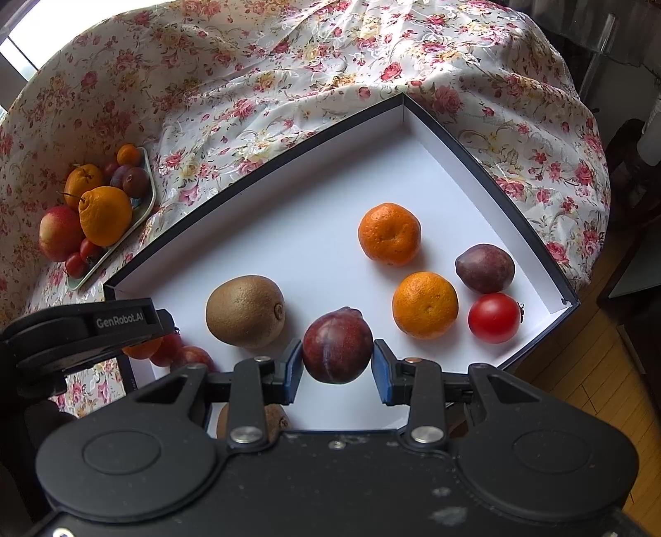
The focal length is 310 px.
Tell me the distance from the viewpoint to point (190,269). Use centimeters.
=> 25.4 centimetres.
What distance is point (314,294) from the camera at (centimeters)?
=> 22.6 centimetres.
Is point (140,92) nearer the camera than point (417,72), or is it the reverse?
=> Point (417,72).
